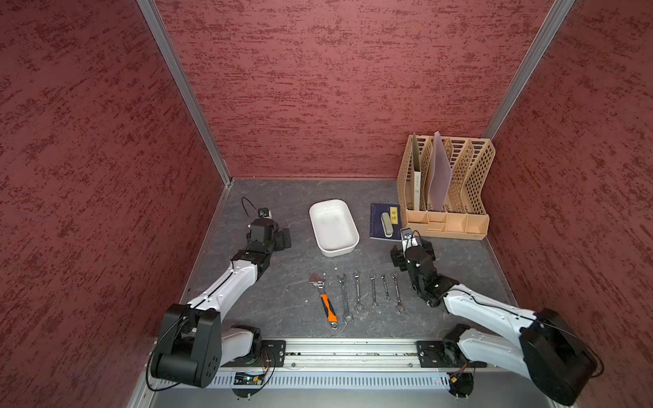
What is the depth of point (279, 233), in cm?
80.6
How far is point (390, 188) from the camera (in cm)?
120.7
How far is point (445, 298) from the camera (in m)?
0.597
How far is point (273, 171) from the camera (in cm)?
123.8
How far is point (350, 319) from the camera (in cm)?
82.1
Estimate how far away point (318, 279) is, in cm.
90.2
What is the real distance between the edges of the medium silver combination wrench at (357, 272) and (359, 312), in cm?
13.6
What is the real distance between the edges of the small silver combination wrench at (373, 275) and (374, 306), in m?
0.103
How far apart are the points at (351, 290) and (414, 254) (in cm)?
31.7
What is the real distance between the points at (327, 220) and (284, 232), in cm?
28.1
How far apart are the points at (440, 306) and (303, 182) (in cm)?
82.2
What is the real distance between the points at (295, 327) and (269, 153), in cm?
75.0
